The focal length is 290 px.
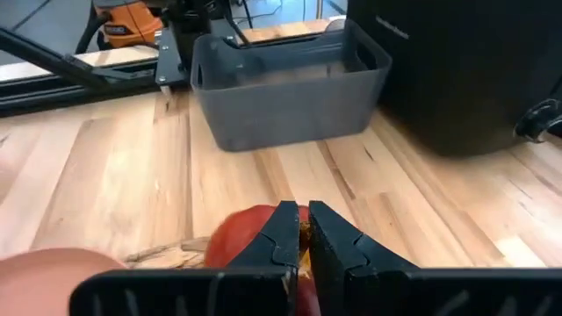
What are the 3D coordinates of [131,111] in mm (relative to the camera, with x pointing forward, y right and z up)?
(383, -198, 66)

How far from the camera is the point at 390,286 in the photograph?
46mm

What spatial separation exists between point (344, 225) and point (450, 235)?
197 millimetres

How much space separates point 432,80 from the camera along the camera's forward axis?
260 millimetres

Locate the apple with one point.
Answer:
(250,233)

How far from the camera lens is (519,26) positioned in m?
0.193

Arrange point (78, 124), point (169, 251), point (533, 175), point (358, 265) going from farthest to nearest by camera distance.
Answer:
point (78, 124) → point (533, 175) → point (169, 251) → point (358, 265)

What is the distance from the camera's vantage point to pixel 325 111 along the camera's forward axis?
291mm

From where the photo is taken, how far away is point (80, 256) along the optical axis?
203 mm

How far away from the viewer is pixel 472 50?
218 mm

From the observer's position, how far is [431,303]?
0.037 m

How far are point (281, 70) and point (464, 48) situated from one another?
245mm

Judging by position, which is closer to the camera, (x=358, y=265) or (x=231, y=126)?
(x=358, y=265)

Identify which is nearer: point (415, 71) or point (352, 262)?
point (352, 262)

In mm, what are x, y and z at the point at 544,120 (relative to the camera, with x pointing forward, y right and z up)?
(237, 223, 34)

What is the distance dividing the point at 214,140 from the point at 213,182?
53 millimetres

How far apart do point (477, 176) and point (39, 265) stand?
0.374m

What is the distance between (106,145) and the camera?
335 millimetres
